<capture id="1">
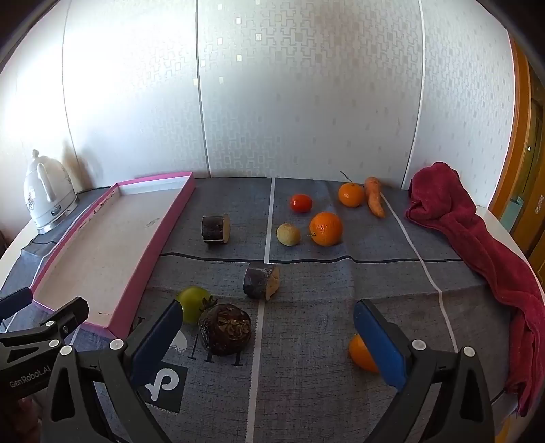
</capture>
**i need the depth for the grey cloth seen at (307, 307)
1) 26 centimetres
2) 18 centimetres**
2

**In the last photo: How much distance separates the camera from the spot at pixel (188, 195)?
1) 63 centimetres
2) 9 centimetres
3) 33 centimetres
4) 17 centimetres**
3

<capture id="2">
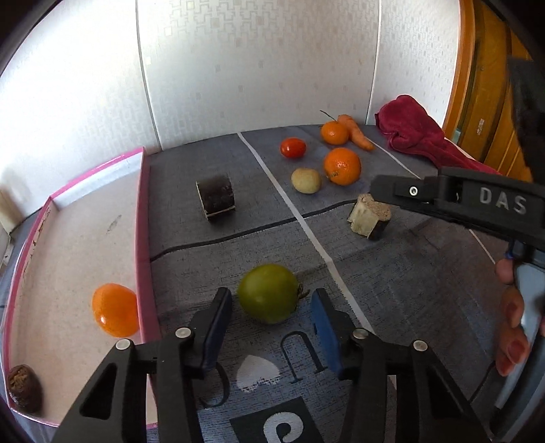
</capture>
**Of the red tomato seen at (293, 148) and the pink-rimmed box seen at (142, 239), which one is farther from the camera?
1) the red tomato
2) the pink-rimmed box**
1

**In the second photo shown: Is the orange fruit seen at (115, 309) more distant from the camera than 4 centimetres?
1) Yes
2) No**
1

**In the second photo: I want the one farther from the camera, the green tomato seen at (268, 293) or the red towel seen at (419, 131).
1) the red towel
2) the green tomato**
1

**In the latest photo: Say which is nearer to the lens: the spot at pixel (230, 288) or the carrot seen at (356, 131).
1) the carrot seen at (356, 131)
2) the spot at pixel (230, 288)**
2

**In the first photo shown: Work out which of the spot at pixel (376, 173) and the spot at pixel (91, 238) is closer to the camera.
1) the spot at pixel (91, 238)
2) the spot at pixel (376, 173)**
1

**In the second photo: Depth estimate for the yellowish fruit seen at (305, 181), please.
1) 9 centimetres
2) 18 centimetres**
2

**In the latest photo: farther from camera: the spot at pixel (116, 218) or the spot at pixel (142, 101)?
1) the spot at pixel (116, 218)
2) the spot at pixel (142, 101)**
2

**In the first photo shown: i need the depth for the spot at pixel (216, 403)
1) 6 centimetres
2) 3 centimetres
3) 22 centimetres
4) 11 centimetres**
4

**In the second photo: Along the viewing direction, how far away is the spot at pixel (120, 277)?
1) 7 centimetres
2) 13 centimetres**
2

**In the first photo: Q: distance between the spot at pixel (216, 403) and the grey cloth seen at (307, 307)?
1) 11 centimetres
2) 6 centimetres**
1

